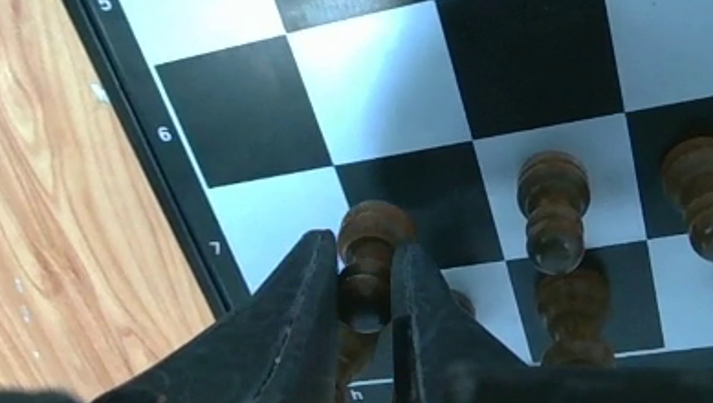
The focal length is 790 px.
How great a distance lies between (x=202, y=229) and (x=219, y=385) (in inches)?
4.59

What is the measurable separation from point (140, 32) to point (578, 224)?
99mm

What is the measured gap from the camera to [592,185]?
0.165 m

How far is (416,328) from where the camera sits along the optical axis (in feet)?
0.317

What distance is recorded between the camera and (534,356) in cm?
19.3

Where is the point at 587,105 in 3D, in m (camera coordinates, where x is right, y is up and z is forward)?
(0.047, 0.019, 0.156)

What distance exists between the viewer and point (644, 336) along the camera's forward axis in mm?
183

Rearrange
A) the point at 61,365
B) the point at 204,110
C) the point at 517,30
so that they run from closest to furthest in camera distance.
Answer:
the point at 517,30
the point at 204,110
the point at 61,365

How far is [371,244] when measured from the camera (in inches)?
6.02

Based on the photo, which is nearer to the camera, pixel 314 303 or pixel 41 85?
pixel 314 303

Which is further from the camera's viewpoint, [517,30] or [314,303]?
[517,30]

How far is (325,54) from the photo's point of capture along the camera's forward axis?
0.161m

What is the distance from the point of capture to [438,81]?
0.524ft

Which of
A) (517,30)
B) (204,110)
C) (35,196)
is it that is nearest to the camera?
(517,30)

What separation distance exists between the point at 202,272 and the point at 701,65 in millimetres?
125

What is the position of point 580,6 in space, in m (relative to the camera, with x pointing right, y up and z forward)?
(0.043, 0.037, 0.145)

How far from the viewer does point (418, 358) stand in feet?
0.286

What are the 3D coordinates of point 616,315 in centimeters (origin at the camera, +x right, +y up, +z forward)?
(6.1, -2.7, 18.2)

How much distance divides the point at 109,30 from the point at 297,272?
81 millimetres

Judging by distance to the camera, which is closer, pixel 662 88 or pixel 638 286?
pixel 662 88

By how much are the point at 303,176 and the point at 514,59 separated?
5.5 centimetres

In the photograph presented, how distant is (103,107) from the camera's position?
0.199 m

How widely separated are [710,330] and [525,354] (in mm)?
43
